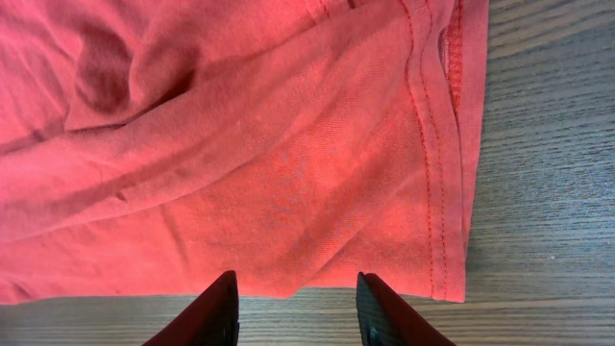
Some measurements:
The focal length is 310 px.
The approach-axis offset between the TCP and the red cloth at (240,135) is 2.7in.
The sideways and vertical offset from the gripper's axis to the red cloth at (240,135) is 1.2in to the left and 1.0in up.
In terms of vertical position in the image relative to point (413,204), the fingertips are further down.
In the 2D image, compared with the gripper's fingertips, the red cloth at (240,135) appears higher.
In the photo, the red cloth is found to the left of the gripper.
